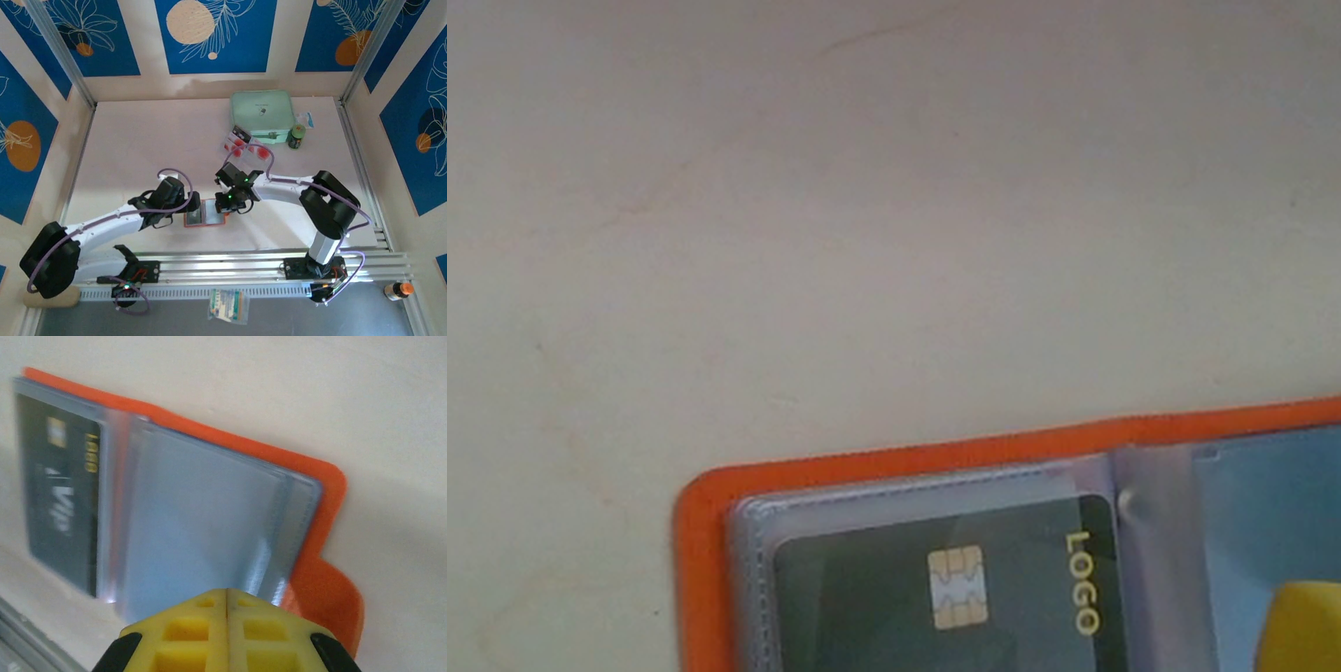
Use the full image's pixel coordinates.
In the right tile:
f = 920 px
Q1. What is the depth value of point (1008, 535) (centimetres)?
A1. Roughly 14.1 cm.

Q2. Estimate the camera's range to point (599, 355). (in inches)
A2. Roughly 5.1 in.

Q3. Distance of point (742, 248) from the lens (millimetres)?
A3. Roughly 138 mm.

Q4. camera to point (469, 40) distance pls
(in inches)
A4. Roughly 4.9 in.

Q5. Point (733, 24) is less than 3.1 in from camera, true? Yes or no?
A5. No.

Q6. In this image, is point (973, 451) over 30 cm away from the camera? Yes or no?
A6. No.

